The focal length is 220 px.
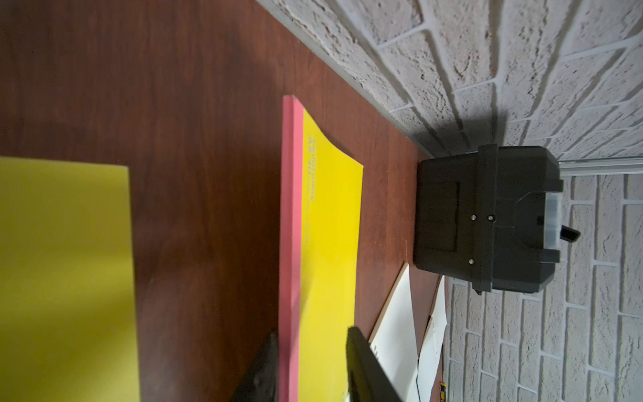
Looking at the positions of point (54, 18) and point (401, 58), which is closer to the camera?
point (54, 18)

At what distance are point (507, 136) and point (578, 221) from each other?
16.58 inches

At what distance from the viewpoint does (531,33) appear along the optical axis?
19.0cm

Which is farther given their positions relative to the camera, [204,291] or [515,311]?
[515,311]

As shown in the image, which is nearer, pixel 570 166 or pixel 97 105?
pixel 97 105

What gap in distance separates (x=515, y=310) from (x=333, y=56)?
88.6 cm

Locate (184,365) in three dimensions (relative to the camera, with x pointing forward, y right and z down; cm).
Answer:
(10.6, -6.3, 7.1)

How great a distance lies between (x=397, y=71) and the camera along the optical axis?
9.47 inches

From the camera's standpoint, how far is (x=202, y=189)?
11.0 cm

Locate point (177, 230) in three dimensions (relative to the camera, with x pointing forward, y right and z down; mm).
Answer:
(102, -63, 10)

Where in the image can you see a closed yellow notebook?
(330, 226)

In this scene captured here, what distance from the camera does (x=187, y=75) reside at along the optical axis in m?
0.104

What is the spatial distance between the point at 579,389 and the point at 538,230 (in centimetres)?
67.8

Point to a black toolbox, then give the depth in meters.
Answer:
(488, 220), 0.330 meters

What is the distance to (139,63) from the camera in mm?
90

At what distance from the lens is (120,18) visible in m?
0.085

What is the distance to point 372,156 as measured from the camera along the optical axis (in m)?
0.261

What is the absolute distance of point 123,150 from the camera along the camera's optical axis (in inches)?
3.41

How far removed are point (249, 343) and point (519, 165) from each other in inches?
15.39
